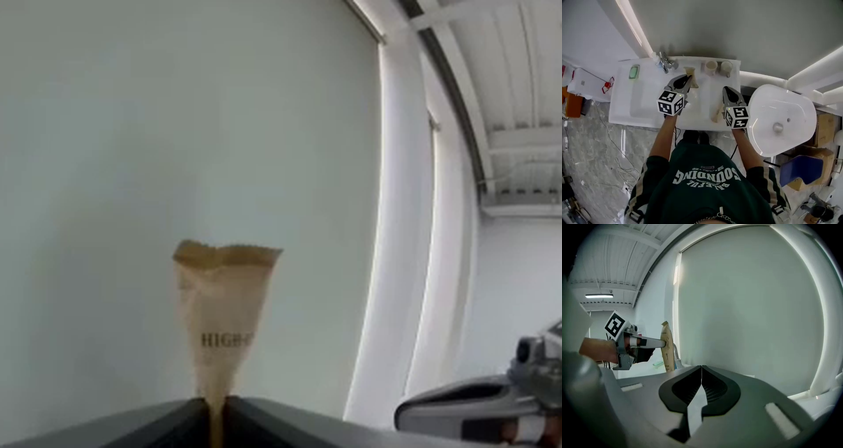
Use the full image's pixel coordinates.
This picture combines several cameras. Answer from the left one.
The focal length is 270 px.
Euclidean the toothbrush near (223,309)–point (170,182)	43.3 centimetres
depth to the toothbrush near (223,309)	9.4 centimetres
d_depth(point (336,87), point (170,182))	53.0 centimetres
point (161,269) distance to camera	44.1 centimetres
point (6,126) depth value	26.1 centimetres
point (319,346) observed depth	83.6 centimetres
